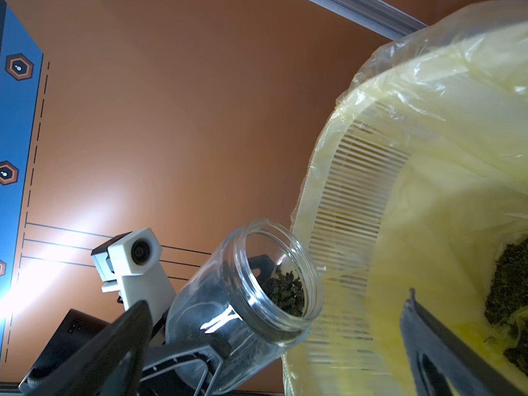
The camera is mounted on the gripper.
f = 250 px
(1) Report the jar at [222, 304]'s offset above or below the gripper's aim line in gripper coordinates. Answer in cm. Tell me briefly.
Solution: Move 5.2 centimetres down.
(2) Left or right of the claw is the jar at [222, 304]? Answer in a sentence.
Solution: The lateral correction needed for the jar at [222, 304] is to the left.
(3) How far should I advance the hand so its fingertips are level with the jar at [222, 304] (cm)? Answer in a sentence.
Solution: Only counting the approach direction, the jar at [222, 304] is forward of the fingertip plane by 4.3 centimetres.
